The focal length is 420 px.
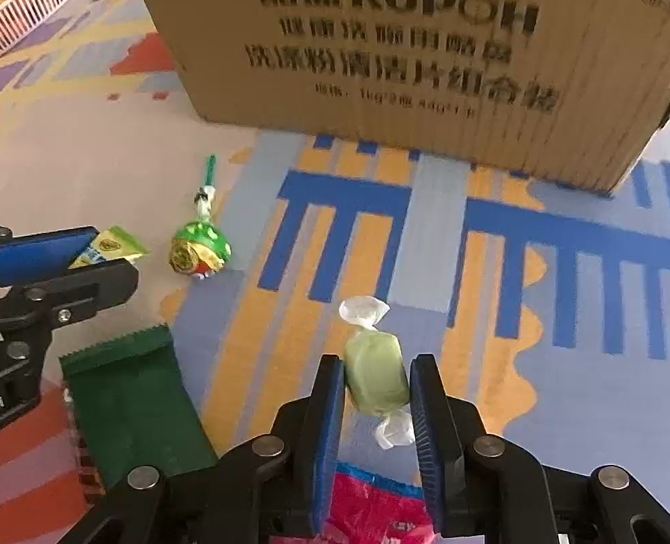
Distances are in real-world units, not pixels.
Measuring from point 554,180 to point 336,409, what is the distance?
15.2cm

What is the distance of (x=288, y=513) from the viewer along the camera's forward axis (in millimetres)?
65

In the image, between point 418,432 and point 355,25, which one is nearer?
point 418,432

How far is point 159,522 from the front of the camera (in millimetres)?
60

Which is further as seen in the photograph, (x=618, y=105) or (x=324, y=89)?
(x=324, y=89)

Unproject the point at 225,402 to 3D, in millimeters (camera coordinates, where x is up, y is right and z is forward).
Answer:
(-52, -44, 156)

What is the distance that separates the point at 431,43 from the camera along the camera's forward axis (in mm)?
132

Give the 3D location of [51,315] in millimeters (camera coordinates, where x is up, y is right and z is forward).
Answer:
(-15, -91, 110)

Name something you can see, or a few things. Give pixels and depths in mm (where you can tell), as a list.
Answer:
- pale green twist-wrapped candy [376,374]: 120 mm
- dark green packet [134,411]: 142 mm
- white slatted basket [23,6]

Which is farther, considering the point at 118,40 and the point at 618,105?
the point at 118,40

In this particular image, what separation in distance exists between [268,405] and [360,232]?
8.3cm

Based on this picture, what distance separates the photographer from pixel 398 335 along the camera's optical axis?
0.520ft

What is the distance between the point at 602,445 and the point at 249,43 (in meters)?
0.220

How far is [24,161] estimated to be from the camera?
0.256 m

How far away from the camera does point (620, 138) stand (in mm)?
134

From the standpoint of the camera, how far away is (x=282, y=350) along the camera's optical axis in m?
0.163

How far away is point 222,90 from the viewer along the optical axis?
7.73 inches

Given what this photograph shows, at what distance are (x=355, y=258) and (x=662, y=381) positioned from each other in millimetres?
144
